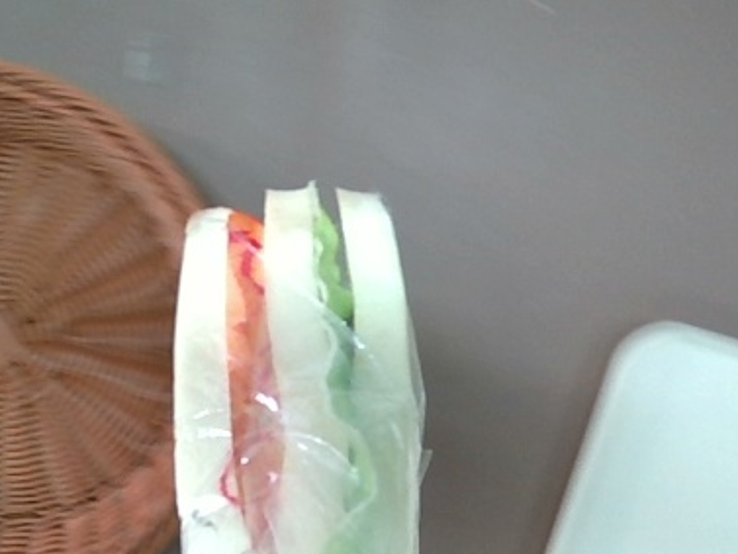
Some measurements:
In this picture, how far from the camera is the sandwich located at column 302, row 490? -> 4.5 in
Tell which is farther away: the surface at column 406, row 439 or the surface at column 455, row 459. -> the surface at column 455, row 459
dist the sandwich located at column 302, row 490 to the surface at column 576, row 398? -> 14.1 in
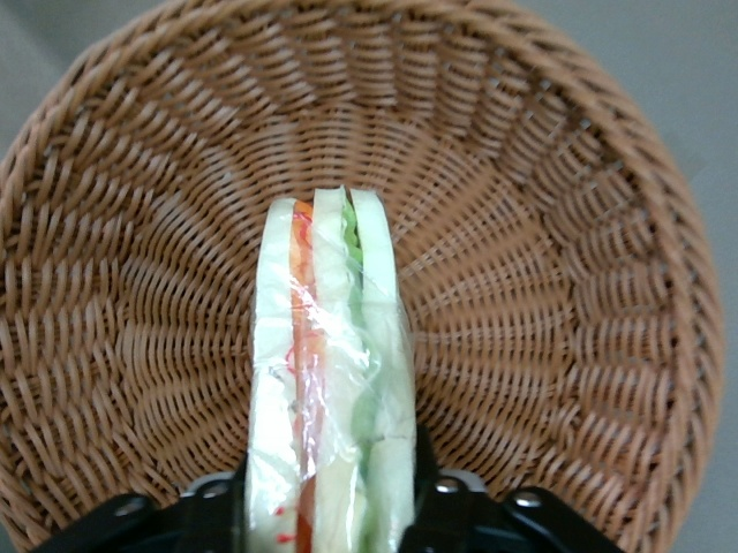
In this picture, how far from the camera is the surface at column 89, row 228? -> 8.0 in
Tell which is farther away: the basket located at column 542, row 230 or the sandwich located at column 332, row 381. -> the basket
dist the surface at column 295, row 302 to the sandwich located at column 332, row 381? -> 1.1 in
